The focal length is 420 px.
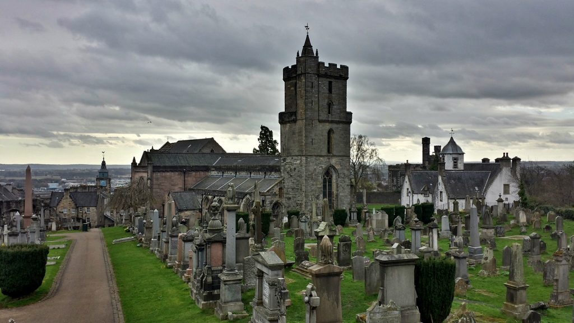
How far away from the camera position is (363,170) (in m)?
61.5

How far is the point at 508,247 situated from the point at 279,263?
1054cm

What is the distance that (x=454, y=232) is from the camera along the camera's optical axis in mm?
23969

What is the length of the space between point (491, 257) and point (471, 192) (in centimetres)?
2917

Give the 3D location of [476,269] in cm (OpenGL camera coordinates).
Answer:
(756, -430, -1678)

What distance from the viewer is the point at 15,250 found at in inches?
573

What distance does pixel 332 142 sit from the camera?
118 feet

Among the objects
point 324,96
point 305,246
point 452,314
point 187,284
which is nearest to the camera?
point 452,314

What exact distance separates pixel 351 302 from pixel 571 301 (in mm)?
6374

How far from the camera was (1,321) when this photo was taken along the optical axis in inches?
502

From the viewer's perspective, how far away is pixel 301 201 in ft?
112

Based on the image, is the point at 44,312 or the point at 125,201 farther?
the point at 125,201

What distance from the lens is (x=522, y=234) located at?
25484 mm

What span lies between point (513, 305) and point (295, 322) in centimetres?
576

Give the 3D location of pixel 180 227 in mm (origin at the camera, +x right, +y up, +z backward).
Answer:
(-5005, -3103, -19844)

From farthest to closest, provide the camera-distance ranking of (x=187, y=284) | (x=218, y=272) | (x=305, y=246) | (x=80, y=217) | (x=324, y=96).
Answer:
1. (x=80, y=217)
2. (x=324, y=96)
3. (x=305, y=246)
4. (x=187, y=284)
5. (x=218, y=272)

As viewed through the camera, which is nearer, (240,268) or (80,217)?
(240,268)

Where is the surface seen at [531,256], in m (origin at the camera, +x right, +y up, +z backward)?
(9.68, -3.76, -16.66)

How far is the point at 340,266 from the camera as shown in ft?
55.1

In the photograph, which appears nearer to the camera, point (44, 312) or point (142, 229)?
point (44, 312)

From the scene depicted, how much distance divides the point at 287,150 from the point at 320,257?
26424 millimetres

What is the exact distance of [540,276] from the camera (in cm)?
1560

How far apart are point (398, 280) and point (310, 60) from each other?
1049 inches
